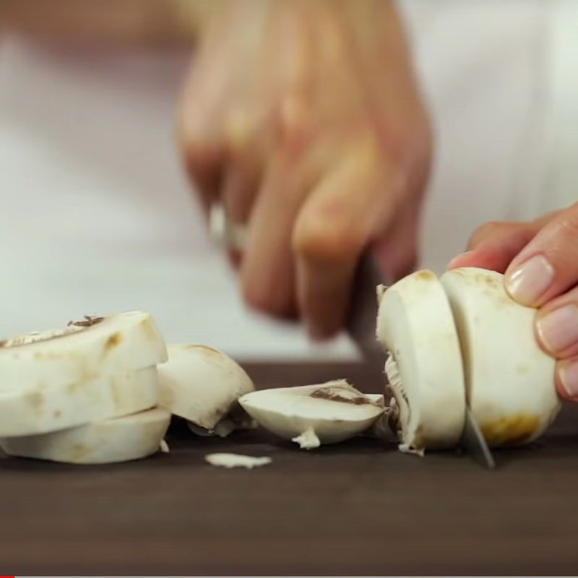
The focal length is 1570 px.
Operator: Tell me the distance from the viewpoint to the knife located at [365, 312].
Robot: 0.560 meters
Operator: The mushroom slice located at [422, 362]: how long?
Robot: 0.042 meters
Operator: Determine the length of the small mushroom crumb located at [236, 460].
Robot: 0.016 meters
